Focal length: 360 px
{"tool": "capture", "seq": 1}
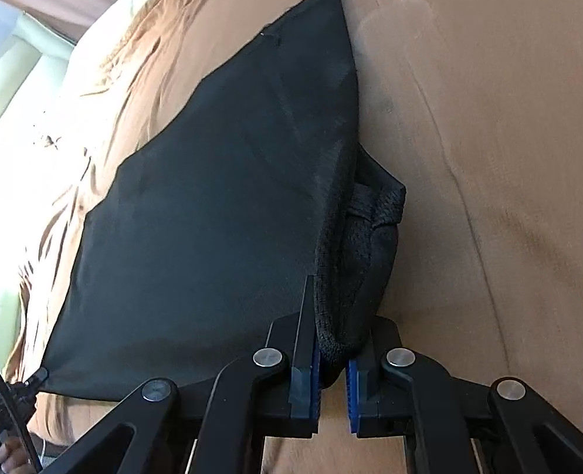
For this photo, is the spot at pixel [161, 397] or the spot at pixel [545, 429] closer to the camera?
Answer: the spot at pixel [545, 429]
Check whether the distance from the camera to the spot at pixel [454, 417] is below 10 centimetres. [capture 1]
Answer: yes
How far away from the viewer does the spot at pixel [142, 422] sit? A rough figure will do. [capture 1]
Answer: approximately 6 centimetres
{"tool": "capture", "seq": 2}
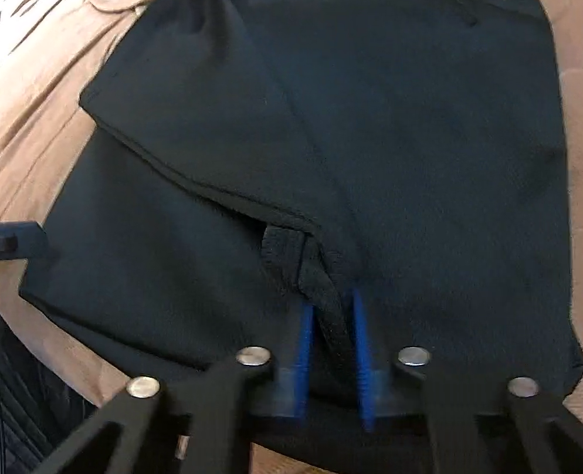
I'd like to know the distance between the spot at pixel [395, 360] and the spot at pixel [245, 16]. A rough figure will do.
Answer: approximately 26 centimetres
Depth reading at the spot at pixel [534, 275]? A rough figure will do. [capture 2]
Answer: approximately 14 centimetres
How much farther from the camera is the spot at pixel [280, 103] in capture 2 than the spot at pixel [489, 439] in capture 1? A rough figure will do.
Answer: 13 centimetres
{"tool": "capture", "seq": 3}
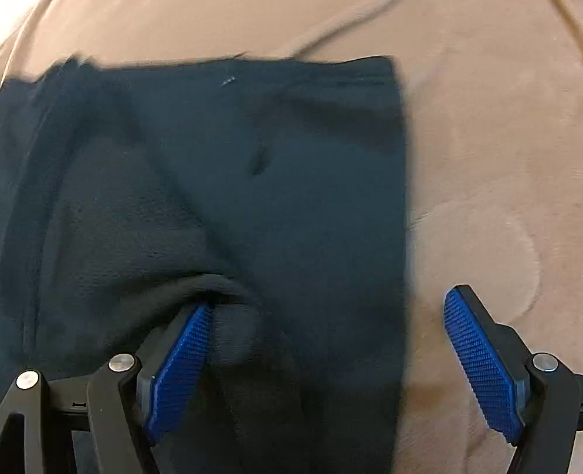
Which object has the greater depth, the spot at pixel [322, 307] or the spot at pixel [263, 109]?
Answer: the spot at pixel [263, 109]
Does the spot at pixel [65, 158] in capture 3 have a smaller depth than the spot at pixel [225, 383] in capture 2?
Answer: no
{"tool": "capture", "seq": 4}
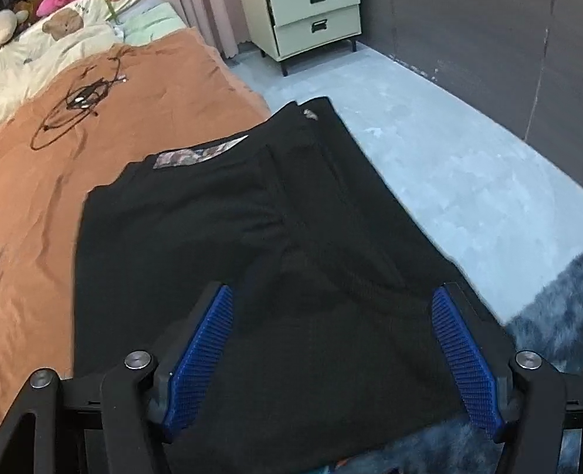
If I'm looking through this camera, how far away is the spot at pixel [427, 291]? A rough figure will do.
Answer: approximately 26 centimetres
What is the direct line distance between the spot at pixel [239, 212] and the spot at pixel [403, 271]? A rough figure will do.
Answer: approximately 16 centimetres
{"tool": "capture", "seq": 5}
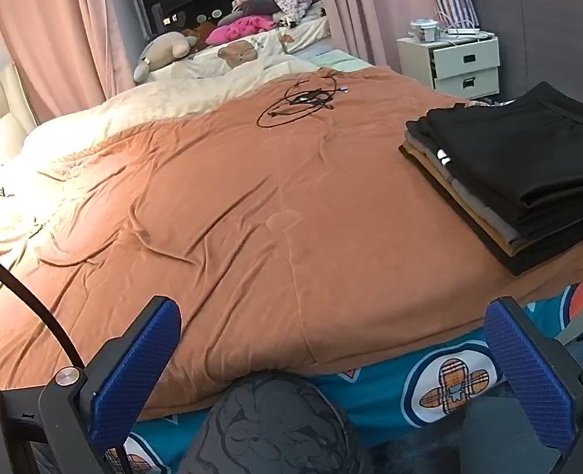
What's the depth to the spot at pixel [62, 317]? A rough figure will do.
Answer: approximately 46 centimetres
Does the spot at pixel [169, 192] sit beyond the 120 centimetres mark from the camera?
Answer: no
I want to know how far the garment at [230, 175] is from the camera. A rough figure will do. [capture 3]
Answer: approximately 15 centimetres
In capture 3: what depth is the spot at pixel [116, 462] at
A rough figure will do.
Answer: approximately 5 centimetres
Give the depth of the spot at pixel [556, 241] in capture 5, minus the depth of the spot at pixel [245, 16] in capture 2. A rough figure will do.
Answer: 8 centimetres
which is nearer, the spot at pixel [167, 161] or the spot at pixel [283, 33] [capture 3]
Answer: the spot at pixel [167, 161]
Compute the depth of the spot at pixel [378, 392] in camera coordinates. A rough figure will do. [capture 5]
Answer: approximately 40 centimetres
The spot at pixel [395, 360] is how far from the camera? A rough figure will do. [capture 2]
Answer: approximately 8 centimetres
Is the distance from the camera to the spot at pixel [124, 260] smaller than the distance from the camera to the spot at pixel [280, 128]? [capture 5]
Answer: yes
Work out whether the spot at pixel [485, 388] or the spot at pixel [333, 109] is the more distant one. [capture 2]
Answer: the spot at pixel [333, 109]
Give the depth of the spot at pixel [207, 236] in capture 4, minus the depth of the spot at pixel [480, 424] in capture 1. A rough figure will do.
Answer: 28 centimetres
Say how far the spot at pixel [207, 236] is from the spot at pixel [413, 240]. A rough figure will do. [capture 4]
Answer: approximately 19 centimetres
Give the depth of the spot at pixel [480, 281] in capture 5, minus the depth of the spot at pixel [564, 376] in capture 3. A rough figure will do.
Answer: 29 centimetres
